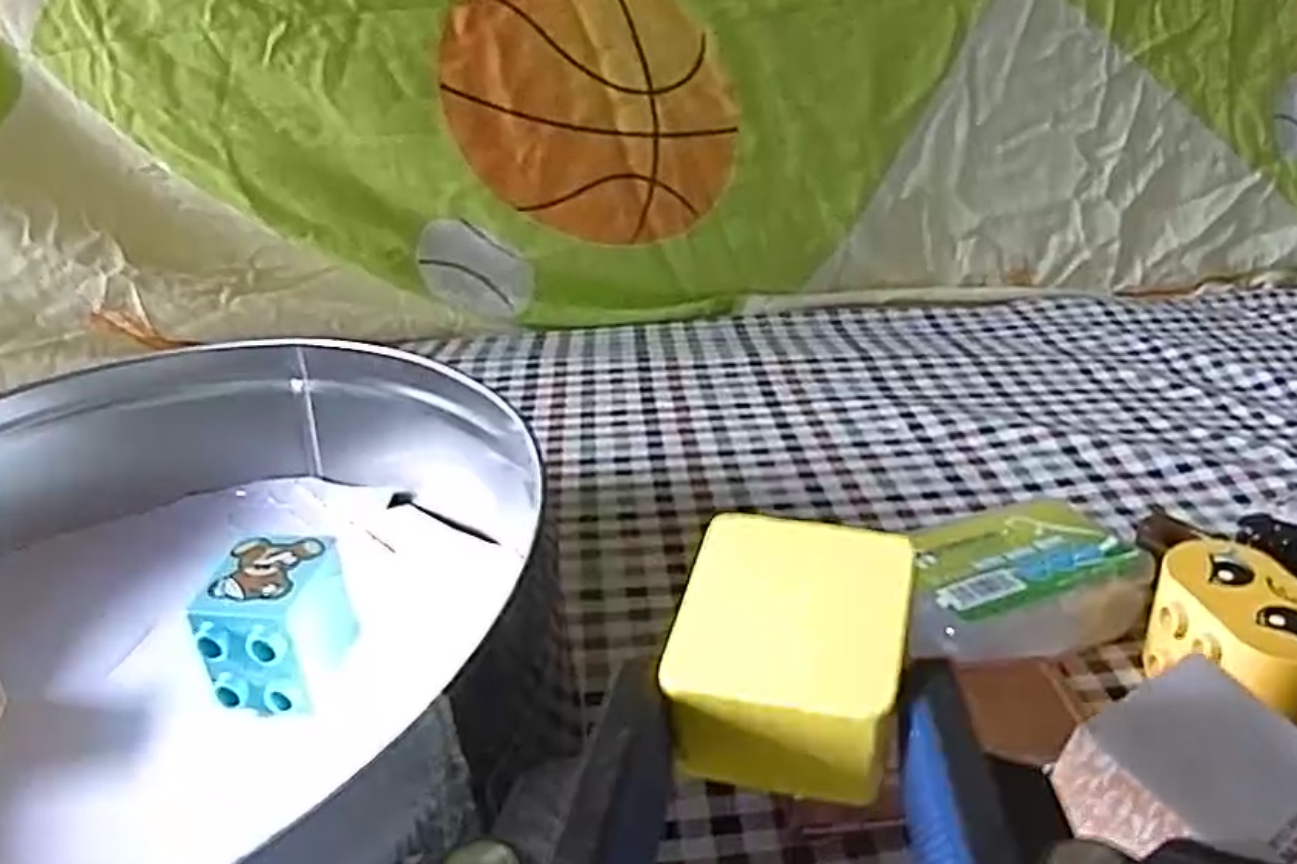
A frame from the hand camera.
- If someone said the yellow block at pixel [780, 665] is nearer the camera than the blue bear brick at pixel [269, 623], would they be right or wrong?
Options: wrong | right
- right
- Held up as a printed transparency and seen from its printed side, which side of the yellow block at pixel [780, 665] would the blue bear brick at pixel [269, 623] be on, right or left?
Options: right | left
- left
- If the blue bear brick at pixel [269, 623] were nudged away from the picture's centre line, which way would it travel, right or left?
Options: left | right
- left
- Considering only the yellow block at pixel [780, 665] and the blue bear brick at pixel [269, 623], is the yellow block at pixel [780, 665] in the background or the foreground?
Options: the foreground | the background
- the foreground
